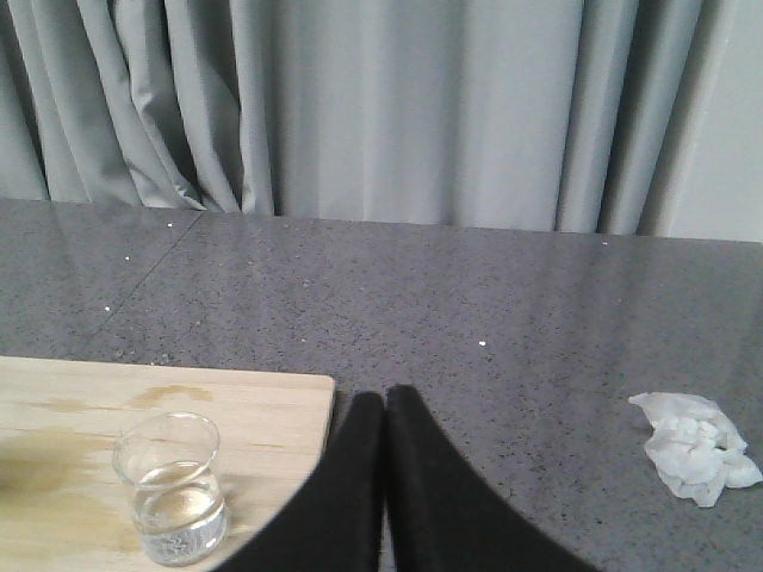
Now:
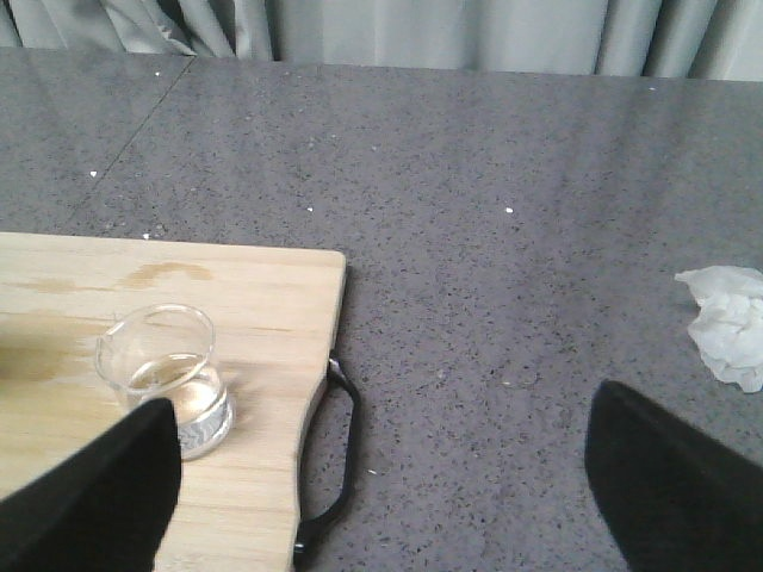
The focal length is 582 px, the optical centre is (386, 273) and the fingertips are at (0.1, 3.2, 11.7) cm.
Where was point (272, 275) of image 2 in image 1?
[267, 397]
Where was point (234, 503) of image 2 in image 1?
out of view
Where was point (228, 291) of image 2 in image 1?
[226, 411]
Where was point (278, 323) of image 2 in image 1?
[271, 440]
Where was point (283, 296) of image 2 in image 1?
[277, 415]
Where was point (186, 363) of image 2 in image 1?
[189, 469]
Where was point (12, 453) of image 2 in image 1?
[19, 557]
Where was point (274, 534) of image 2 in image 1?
out of view
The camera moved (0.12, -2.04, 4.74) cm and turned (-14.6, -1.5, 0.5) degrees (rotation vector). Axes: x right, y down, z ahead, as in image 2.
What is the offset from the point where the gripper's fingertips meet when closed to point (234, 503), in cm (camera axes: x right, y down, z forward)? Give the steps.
Same point in image 1: out of view, so can't triangulate
Depth by eye ≈ 26.2 cm
Right of the camera ≈ -6.8 cm
Down from the camera ≈ 10.2 cm
From the fingertips = (right, down, depth) - fingertips = (-6.8, 10.2, 26.2) - (0.1, 3.2, 11.7) = (-6.9, 7.0, 14.5) cm
Between the fingers? no
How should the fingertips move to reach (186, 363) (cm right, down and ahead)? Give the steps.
Same point in image 1: (189, 469)
Lens distortion: small
With the camera's turn undone = (189, 469) rotated by (14.6, 1.5, -0.5) degrees = (216, 314)
Shift in y = 314 - 363 = -49 px
Pixels from centre = 314 - 273 = 41 px
Depth = (focal length * move down - pixels from centre * move ahead) / shift = (582 * (-2.04) - 41 * 4.74) / (-49) = (-1187.28 - 194.34) / (-49) = -1381.62 / (-49) = 28.2 cm
Right of the camera = (x - centre x) * depth / focal length = (186 - 386) * 28.2 / 582 = -9.7 cm
Down from the camera = (y - centre y) * depth / focal length = (363 - 273) * 28.2 / 582 = 4.4 cm
From the fingertips = (right, down, depth) - fingertips = (-9.7, 4.4, 28.2) - (0.1, 3.2, 11.7) = (-9.8, 1.2, 16.5) cm
Between the fingers? no
